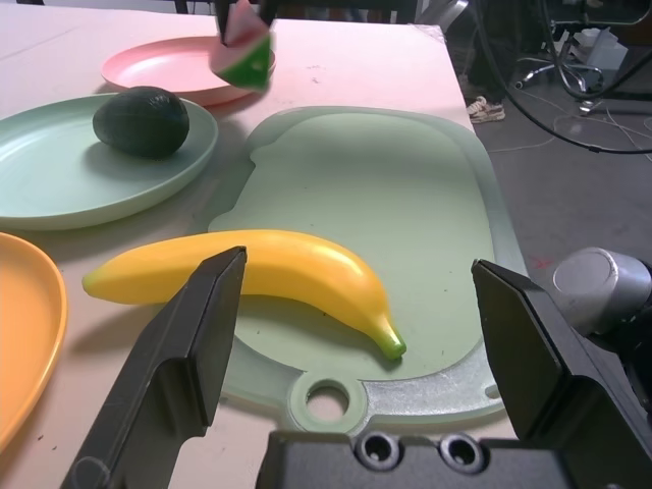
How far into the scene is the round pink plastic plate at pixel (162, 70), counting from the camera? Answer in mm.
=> 476 mm
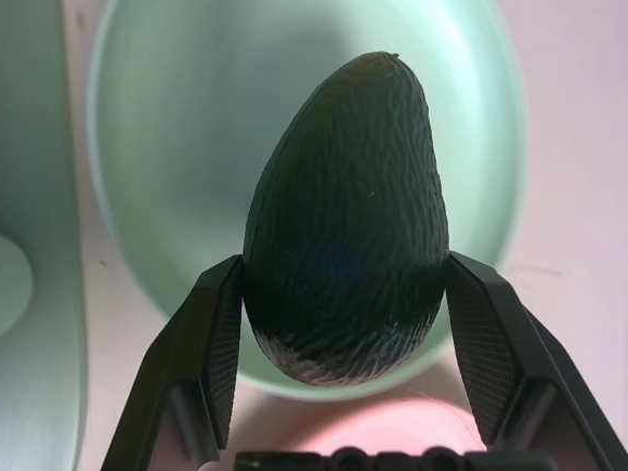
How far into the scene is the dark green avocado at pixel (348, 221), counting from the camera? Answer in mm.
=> 96 mm
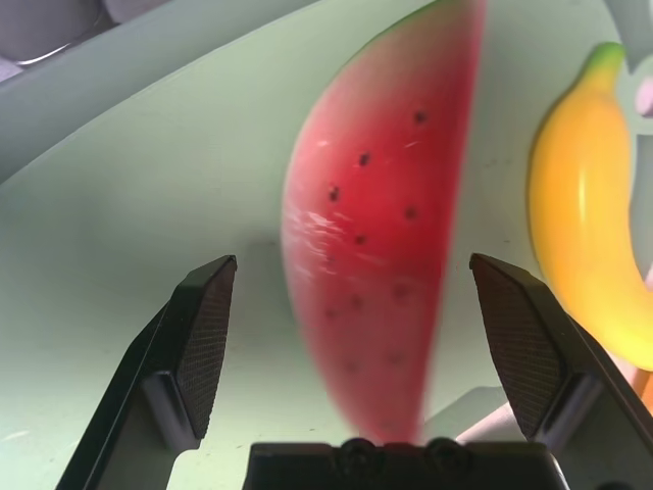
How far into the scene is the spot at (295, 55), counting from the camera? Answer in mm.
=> 122 mm
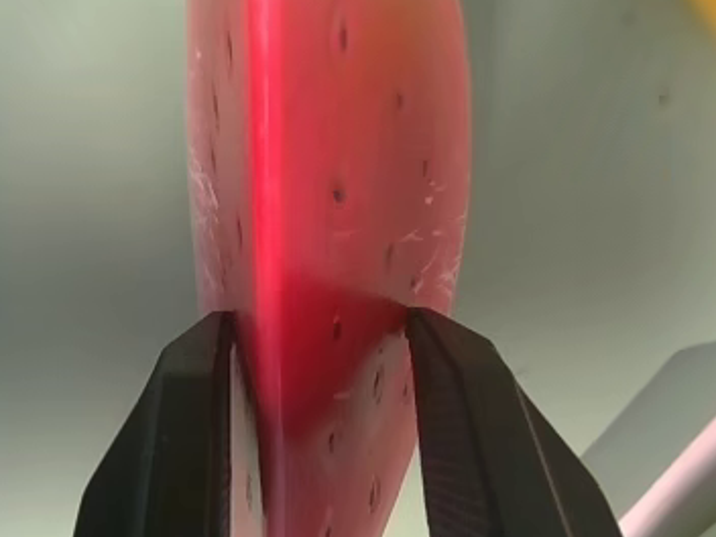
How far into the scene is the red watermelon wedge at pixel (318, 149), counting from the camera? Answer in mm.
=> 93 mm
